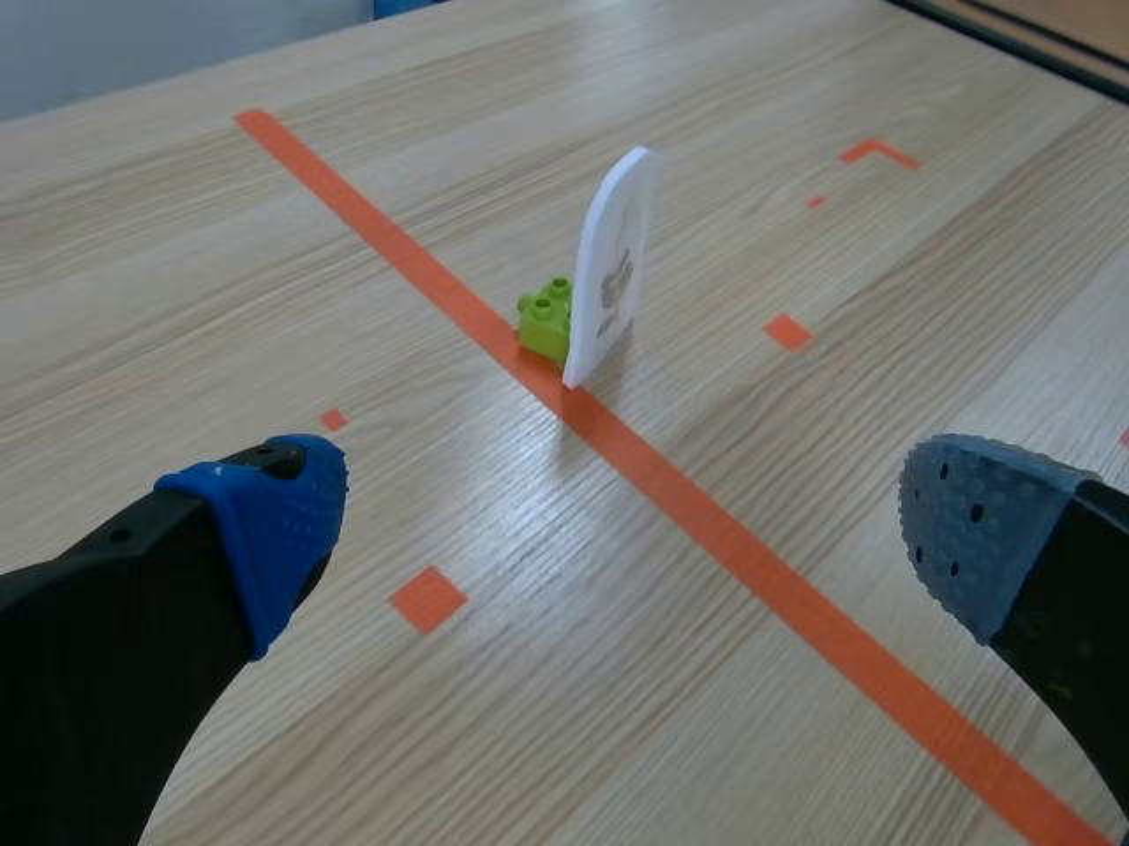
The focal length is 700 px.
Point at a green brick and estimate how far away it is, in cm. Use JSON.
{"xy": [545, 319], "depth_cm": 30.5}
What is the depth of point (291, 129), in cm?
40.2
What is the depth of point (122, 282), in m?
0.319
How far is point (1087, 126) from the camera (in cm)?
50.4
